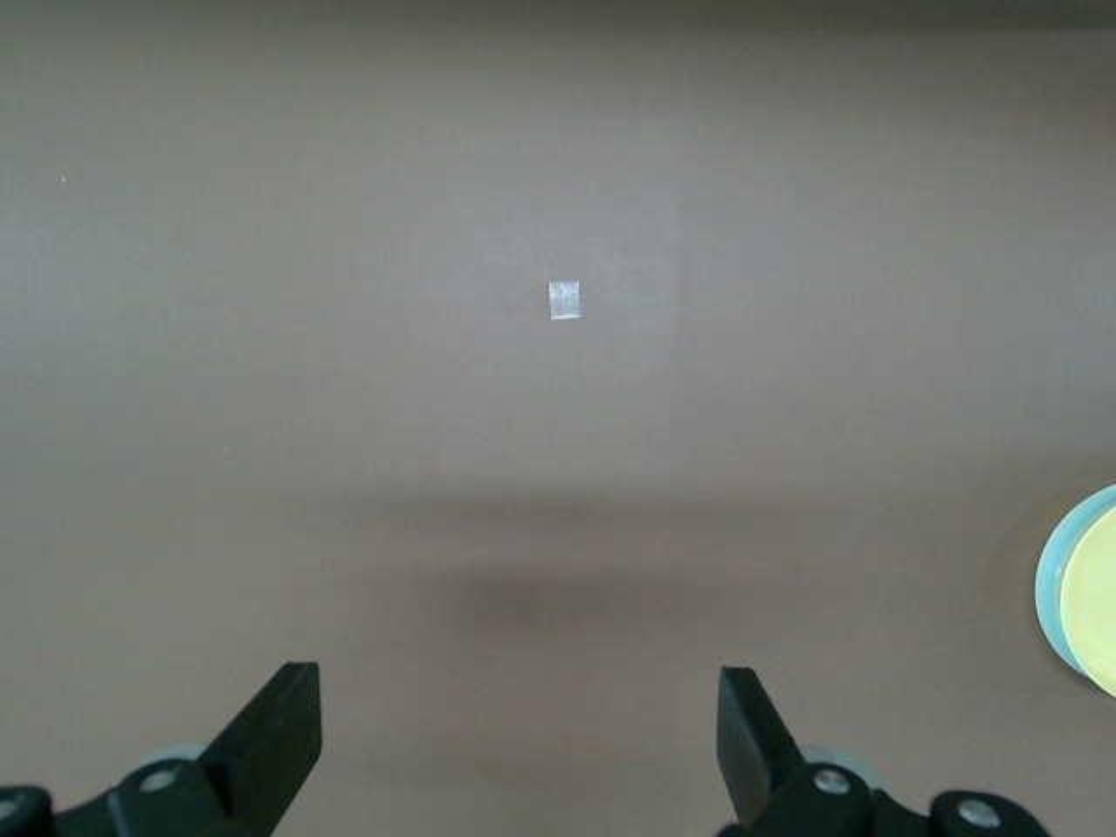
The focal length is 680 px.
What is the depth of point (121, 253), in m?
0.561
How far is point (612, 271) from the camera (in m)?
0.552
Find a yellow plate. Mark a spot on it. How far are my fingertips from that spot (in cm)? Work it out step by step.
Where the fingertips would meet: pixel (521, 681), depth ≈ 16.4 cm
Yellow plate: pixel (1087, 605), depth ≈ 54.6 cm
Ahead = object depth - fingertip depth = 54.6 - 16.4 = 38.2 cm
Right of the fingertips ≈ 43.7 cm
Down from the fingertips ≈ 8.4 cm
Straight-line distance = √(ahead² + right² + down²) = √(38.2² + 43.7² + 8.4²) = 58.6 cm
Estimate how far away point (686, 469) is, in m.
0.566
